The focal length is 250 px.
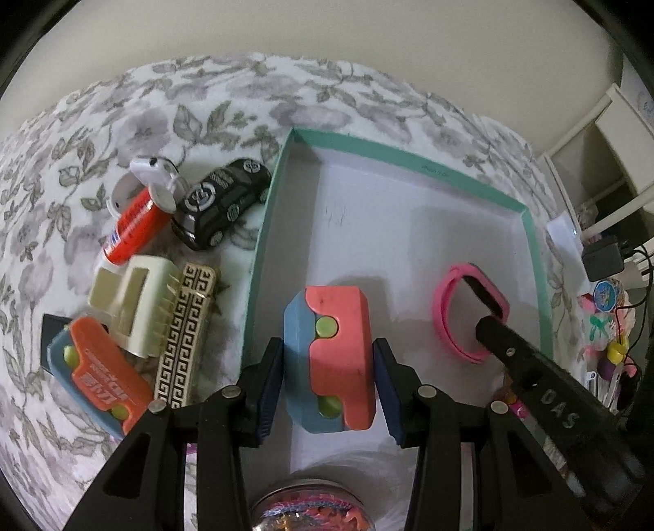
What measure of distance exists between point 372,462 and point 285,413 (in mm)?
63

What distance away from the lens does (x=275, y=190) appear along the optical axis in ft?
0.445

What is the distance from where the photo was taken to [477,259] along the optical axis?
0.587ft

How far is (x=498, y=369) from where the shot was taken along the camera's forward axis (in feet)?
0.509

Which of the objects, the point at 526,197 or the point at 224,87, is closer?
the point at 224,87

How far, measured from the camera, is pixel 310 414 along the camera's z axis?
3.98 inches

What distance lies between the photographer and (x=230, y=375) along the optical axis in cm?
12.5

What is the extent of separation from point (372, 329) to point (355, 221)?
72 mm

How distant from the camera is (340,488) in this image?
4.06 inches

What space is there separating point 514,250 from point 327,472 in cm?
24.8

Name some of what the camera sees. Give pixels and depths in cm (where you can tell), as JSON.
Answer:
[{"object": "red tube", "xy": [137, 225], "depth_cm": 10.3}, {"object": "cream hair clip", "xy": [131, 306], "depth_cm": 10.3}, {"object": "patterned clip", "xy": [186, 335], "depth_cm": 11.3}, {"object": "black toy car", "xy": [222, 202], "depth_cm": 12.9}, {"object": "jar", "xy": [311, 508]}]

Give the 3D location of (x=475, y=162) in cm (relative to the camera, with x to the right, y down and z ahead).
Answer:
(16.9, -13.4, 22.5)

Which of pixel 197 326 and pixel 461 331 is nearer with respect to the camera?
pixel 197 326

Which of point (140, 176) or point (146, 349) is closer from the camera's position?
point (146, 349)

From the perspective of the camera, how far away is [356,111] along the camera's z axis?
20.7 centimetres

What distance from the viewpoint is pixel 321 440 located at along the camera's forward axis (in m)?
0.122

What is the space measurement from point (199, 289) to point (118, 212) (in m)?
0.104

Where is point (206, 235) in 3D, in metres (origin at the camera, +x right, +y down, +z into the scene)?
(-0.068, -0.026, 0.131)
